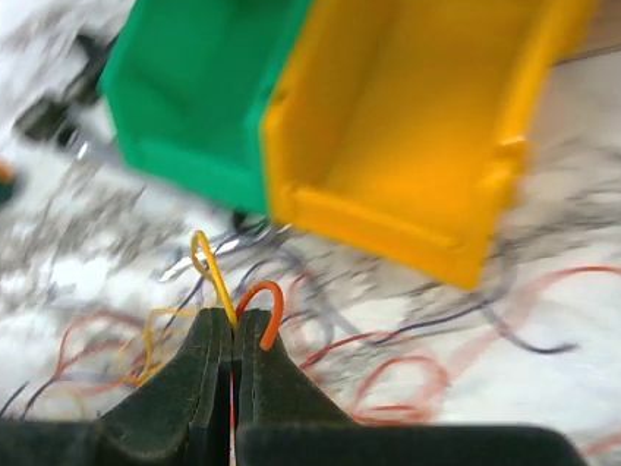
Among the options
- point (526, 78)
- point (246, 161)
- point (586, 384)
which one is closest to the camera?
point (526, 78)

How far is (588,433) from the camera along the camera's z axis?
282 millimetres

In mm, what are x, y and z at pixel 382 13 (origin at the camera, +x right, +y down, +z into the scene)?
(43, -132, 356)

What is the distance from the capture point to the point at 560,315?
303mm

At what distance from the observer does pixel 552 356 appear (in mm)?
298

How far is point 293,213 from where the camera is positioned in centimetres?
32.4

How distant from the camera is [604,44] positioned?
1.088 ft

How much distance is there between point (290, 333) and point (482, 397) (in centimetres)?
11.4

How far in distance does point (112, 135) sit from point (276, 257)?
0.618 feet

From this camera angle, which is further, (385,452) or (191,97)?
(191,97)

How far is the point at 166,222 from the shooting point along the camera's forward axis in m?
0.410

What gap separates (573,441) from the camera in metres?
0.283

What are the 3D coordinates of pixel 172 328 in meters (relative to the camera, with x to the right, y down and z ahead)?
(-0.094, 0.065, 0.381)

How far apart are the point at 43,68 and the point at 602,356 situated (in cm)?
49.9

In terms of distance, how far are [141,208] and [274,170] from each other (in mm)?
155

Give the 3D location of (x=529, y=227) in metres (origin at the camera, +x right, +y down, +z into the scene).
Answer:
(0.118, -0.003, 0.322)

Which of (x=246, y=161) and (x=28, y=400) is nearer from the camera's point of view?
(x=246, y=161)

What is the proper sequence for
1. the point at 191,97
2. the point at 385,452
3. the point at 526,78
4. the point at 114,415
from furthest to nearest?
the point at 191,97 → the point at 526,78 → the point at 114,415 → the point at 385,452

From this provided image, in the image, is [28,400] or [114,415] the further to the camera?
[28,400]

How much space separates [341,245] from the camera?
1.170 feet

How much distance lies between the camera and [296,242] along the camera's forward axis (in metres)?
0.368

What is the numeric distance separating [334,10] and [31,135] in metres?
0.296

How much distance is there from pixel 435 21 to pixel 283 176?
0.467 feet
